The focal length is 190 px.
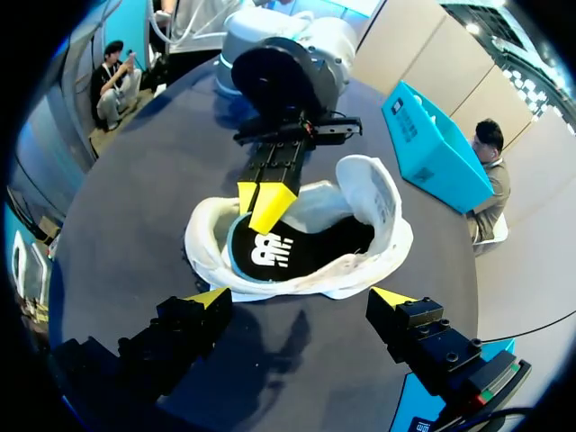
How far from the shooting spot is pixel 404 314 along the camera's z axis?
6.4 cm

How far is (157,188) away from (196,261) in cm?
18.6

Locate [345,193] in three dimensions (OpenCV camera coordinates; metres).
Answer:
(0.039, -0.024, 0.162)

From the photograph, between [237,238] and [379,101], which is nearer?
[237,238]

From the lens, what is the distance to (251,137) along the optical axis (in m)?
0.176

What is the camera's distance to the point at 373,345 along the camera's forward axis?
0.214 m

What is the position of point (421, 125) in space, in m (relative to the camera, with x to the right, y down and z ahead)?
(0.282, -0.224, 0.336)

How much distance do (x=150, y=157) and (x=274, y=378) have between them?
0.371m

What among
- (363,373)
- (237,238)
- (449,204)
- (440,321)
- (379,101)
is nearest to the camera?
(440,321)

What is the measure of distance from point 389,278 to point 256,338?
0.696 feet

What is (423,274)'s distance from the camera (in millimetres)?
293

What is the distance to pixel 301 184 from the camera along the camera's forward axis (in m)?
0.292

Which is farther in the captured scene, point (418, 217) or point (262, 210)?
point (418, 217)

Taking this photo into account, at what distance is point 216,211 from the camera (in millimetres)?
126

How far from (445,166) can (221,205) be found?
1.446ft

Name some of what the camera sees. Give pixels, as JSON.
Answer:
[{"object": "dark insole", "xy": [297, 247]}]

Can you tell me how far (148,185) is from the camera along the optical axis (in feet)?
0.699

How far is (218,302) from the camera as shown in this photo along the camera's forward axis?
8.3 centimetres
